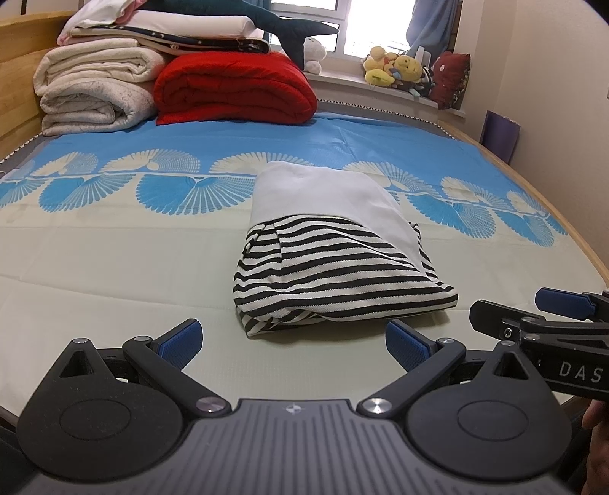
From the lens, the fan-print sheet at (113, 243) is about 38.2 centimeters away.
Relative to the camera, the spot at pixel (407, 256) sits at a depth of 35.2 centimeters.
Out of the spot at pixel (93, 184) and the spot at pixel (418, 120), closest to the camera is the spot at pixel (93, 184).
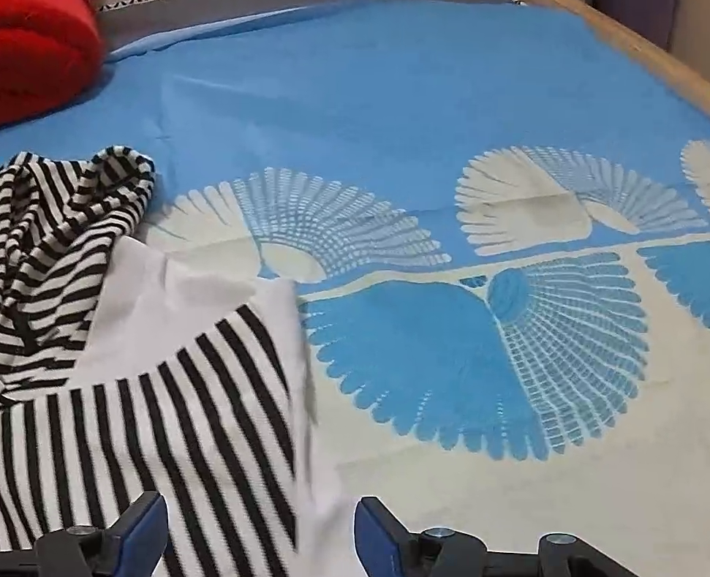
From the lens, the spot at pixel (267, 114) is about 56.6 centimeters away.
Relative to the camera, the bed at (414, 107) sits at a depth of 57.7 centimeters.
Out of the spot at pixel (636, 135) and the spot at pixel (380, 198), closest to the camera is the spot at pixel (380, 198).
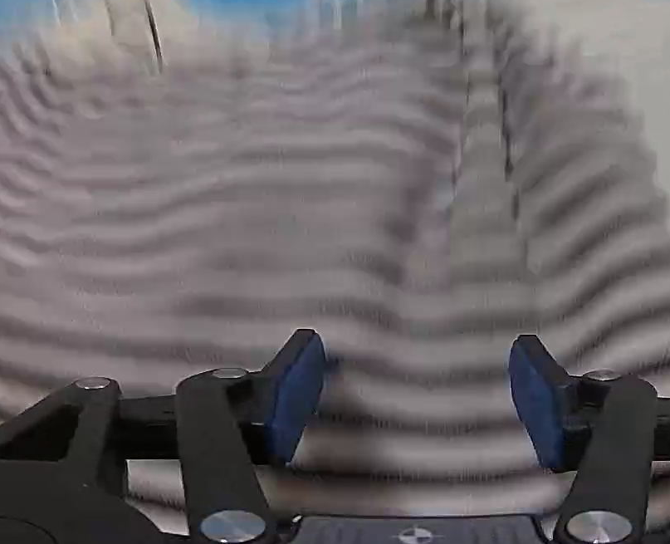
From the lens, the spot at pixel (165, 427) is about 9.1 centimeters away.
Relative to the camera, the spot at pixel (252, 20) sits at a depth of 35.0 centimeters.
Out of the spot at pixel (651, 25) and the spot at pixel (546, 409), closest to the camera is the spot at pixel (546, 409).
